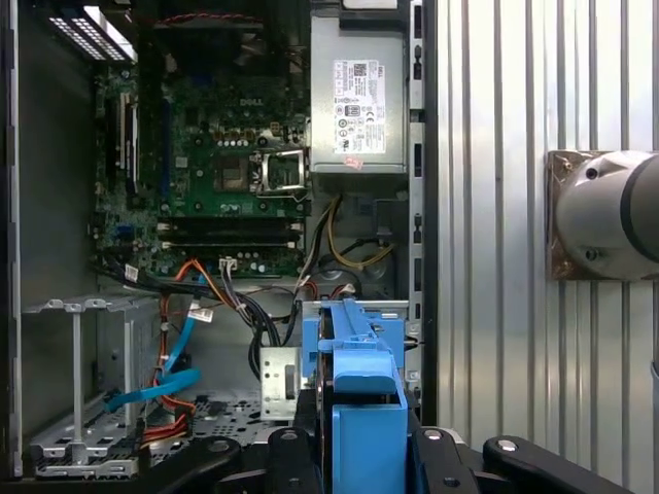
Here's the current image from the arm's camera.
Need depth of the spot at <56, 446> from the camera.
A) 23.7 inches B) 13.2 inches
B
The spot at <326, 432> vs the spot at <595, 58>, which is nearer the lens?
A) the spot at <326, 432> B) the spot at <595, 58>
A
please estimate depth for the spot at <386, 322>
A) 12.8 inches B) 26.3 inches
A
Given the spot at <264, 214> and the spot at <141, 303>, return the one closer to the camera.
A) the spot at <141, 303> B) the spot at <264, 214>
A
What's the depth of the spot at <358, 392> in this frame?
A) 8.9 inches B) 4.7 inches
B
